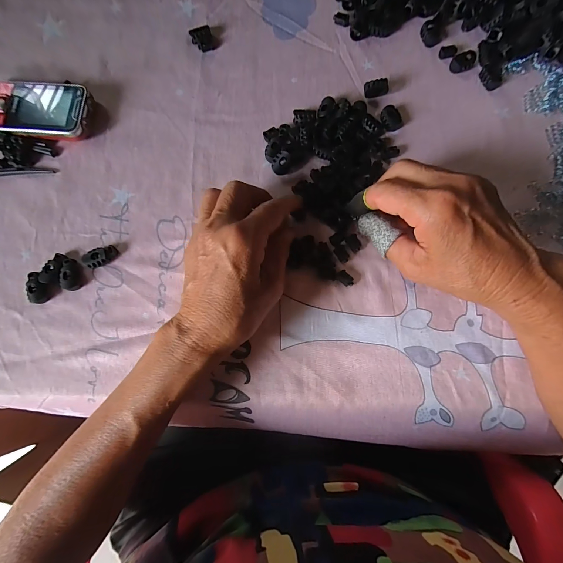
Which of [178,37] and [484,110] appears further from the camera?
[178,37]

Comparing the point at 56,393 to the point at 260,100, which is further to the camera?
the point at 260,100

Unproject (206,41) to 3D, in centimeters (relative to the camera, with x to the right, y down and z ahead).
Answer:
(-7.7, -24.7, 29.8)

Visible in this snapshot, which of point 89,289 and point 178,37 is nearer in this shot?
point 89,289

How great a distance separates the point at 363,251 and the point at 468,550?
0.215 metres

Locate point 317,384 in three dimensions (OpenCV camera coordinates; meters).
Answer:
(0.031, 0.087, 0.242)

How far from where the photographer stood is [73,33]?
0.311 metres

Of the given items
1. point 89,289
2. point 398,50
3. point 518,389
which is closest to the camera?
point 518,389

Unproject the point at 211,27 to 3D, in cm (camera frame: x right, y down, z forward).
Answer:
(-7.4, -26.7, 30.4)

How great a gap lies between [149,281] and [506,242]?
0.907ft

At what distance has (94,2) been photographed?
31.5 cm

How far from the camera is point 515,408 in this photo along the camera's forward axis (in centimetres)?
23.4

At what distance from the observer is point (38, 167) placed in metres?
0.285

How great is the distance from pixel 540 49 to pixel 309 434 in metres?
0.415

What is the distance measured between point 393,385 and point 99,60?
431mm

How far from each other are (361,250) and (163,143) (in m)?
0.219

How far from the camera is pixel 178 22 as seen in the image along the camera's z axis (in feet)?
1.010

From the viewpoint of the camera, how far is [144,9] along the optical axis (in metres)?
0.313

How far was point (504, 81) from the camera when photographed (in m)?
0.278

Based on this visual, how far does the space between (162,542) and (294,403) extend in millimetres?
168

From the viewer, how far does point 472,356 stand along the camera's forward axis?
0.240m

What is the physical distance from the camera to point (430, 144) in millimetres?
274

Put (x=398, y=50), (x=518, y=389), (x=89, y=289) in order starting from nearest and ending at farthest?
(x=518, y=389)
(x=89, y=289)
(x=398, y=50)
